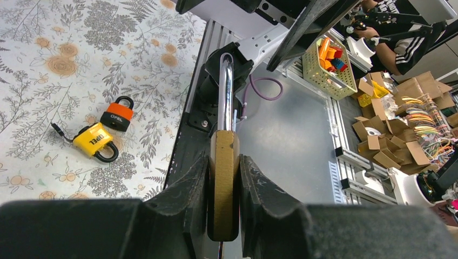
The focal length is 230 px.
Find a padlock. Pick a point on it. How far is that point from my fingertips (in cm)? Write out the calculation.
Where the fingertips would meet: pixel (226, 161), depth ≈ 14.9 cm
Padlock: pixel (116, 117), depth ≈ 40.1 cm
Forward = object depth - fingertip depth = 40.1 - 14.9 = 25.2 cm
Right of the fingertips ≈ -19.4 cm
Down from the fingertips ≈ -4.4 cm
Total distance = sqrt(forward^2 + right^2 + down^2) = sqrt(25.2^2 + (-19.4)^2 + (-4.4)^2) = 32.1 cm
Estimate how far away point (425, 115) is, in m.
2.74
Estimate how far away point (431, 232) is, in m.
0.03
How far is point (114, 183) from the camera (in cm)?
37.4
